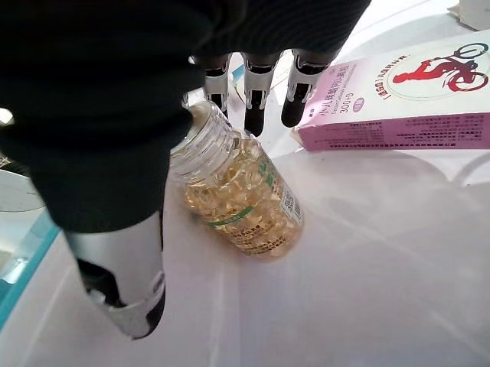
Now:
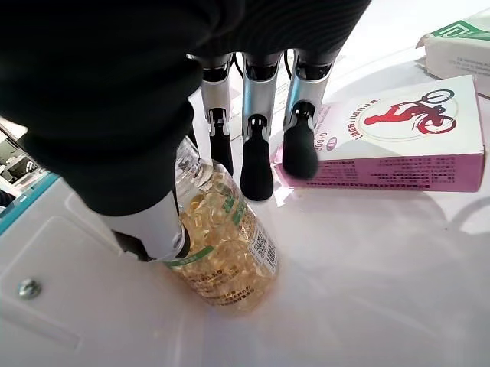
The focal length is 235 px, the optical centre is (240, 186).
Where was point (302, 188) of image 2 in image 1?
[326, 150]
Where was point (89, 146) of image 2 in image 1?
on the gripper
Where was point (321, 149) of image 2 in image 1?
[347, 111]
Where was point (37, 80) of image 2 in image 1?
on the gripper
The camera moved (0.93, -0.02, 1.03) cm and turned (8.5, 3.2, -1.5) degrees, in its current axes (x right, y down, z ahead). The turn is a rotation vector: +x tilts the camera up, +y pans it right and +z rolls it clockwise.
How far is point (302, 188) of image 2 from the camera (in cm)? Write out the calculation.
Same point in image 1: (326, 150)
Lens distortion: small
Without the rotation = (326, 150) rotated by (-8.5, -3.2, 1.5) degrees = (311, 188)
Disparity in x = 311 - 302 = 9 px, too small to triangulate
Depth ≈ 16.6 cm
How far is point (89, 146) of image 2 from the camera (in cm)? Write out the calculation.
Same point in image 1: it moves with the camera, so can't triangulate
Depth ≈ 4.1 cm
